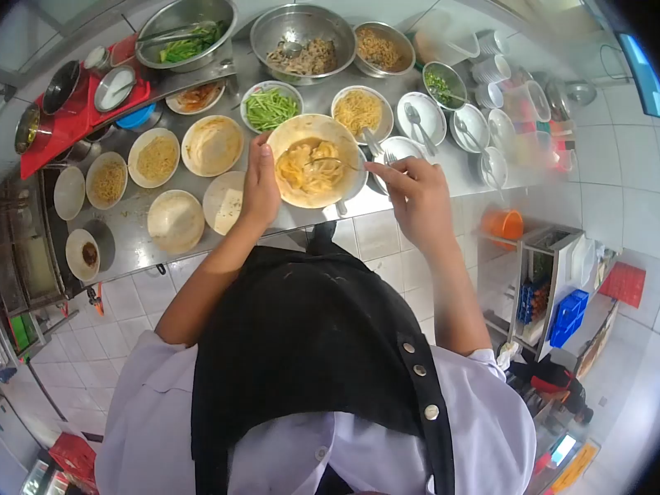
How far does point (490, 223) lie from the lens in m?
1.796

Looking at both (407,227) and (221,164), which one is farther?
(221,164)

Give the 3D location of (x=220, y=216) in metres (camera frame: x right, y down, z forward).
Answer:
(-0.271, -0.078, 0.590)

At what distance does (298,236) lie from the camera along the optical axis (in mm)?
1475

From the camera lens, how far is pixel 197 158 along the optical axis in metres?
0.543

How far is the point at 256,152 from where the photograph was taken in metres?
0.360

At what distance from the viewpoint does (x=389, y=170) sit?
328 millimetres

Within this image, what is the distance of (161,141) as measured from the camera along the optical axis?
49.7 cm

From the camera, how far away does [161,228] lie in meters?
0.534

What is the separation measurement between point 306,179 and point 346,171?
0.071 meters

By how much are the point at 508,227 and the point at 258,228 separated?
75.50 inches

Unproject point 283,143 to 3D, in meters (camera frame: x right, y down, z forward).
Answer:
(-0.075, -0.174, 0.393)

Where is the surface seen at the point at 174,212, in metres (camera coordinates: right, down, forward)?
(-0.390, -0.093, 0.551)

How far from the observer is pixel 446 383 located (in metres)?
0.214

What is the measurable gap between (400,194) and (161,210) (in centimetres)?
54.4

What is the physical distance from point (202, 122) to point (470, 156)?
2.685 ft

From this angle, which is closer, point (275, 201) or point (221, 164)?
point (275, 201)

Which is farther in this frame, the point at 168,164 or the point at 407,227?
the point at 168,164

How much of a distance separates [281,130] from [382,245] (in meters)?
1.336

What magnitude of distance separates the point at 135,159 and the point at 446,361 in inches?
30.18

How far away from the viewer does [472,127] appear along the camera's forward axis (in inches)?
27.46
